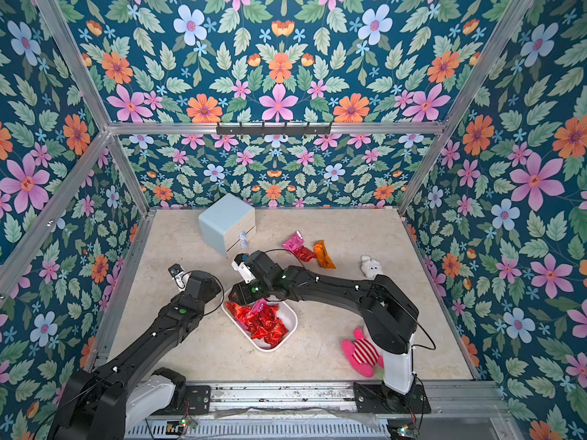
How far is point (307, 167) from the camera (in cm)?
110.4
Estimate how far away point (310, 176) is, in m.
1.132
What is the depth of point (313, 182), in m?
1.163
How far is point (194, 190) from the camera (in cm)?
118.7
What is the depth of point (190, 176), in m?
1.130
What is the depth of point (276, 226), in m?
1.160
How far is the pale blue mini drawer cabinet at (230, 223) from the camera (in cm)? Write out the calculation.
Edge pixels: (211, 242), (249, 204)
Actual span ≈ 20.2 cm
Apparent span = √((249 − 211)² + (242 − 204)²) = 54 px
Focal length ≈ 270 px
Distance = focal length × actual span ÷ apparent span = 270 × 20.2 ÷ 54 = 101.0 cm
